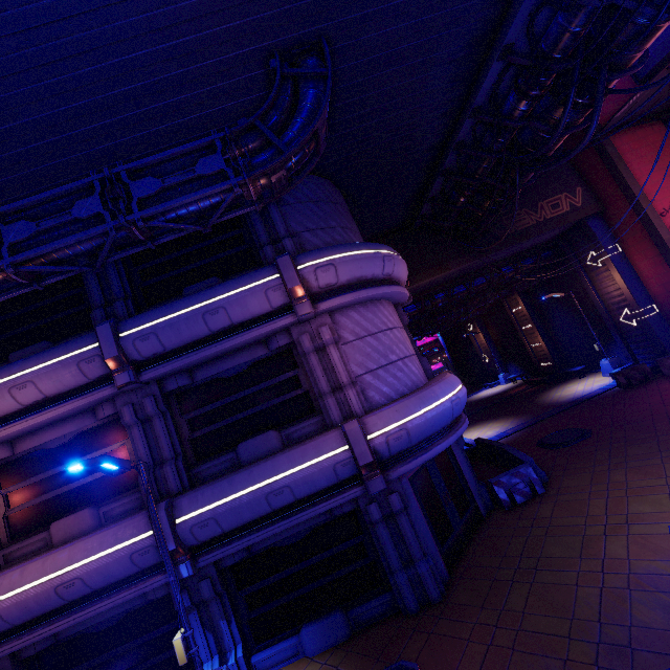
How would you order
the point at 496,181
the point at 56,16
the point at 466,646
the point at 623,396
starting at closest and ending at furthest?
the point at 56,16, the point at 466,646, the point at 496,181, the point at 623,396

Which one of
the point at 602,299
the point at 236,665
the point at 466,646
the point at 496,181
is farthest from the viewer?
the point at 602,299

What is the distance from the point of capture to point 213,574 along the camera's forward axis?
8.20m

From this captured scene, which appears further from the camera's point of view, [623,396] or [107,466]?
[623,396]

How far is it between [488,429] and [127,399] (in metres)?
19.3

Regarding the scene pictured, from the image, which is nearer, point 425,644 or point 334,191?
point 425,644

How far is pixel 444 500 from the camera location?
9.95 meters

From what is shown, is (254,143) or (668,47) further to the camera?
(668,47)

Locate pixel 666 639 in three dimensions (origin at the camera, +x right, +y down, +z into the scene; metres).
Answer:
(5.18, 4.76, 5.24)

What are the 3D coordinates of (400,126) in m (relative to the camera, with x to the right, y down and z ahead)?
(2.15, -6.87, 11.02)

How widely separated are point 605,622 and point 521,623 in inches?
55.7

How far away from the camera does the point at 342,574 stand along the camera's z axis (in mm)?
8617

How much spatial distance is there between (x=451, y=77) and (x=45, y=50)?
32.1 feet

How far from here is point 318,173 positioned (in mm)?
11617

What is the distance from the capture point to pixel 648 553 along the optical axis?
6938 millimetres

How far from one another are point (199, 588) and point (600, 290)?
2470 centimetres

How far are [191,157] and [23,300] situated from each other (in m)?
7.39

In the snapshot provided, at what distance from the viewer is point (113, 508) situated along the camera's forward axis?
28.5 feet

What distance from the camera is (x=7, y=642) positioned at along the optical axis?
7500 mm

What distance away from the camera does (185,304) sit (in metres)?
8.68

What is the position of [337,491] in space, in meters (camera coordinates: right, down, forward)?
(0.06, 3.86, 8.26)

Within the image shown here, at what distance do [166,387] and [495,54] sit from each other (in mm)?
12960

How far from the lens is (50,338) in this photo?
9711 mm
